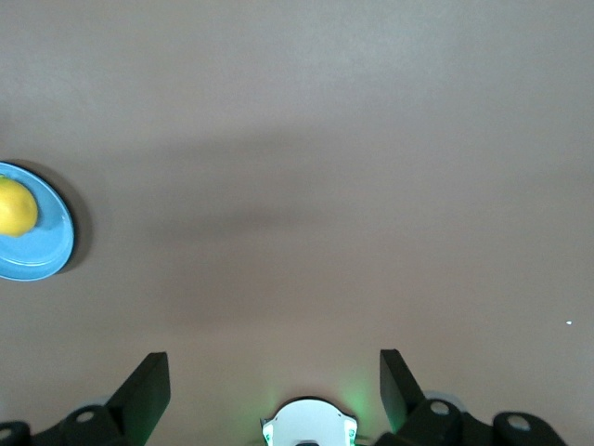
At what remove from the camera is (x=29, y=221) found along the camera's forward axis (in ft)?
1.748

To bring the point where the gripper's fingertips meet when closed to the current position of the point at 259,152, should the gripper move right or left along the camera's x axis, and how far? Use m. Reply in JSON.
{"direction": "left", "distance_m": 0.048}

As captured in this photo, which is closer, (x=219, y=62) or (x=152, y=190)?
(x=219, y=62)

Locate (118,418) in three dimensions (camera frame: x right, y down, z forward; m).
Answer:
(-0.057, 0.061, 0.111)

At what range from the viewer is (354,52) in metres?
0.473

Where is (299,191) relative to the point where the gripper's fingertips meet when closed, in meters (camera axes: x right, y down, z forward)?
(0.011, -0.109, 0.381)

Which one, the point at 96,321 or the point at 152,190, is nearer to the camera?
the point at 152,190

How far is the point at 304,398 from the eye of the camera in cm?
69.2

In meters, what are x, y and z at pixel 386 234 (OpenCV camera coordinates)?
(0.137, 0.016, 0.565)

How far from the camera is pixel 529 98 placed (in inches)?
19.11

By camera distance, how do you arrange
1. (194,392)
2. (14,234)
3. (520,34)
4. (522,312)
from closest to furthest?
(520,34) → (14,234) → (522,312) → (194,392)

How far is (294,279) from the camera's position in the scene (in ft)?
1.966

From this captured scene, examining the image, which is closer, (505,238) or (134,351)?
(505,238)

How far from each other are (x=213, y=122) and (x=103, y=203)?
0.223 meters

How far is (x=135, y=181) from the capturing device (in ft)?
1.800

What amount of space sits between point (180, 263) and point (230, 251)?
3.52 inches

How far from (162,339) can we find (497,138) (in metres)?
0.645

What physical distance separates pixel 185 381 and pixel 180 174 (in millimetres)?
408

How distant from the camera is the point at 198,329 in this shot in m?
0.643

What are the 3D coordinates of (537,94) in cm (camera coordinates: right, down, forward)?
(32.4, -17.7, 48.4)

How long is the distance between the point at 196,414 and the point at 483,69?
2.571 ft

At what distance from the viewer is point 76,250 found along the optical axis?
1.953ft

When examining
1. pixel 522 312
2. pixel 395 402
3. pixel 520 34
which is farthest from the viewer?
pixel 522 312

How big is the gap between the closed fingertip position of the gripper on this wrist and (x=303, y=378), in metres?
0.562

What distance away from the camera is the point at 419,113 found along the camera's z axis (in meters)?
0.498

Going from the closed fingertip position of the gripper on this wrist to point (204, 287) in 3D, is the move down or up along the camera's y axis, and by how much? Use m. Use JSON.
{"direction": "down", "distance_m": 0.048}

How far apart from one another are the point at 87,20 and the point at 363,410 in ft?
2.578
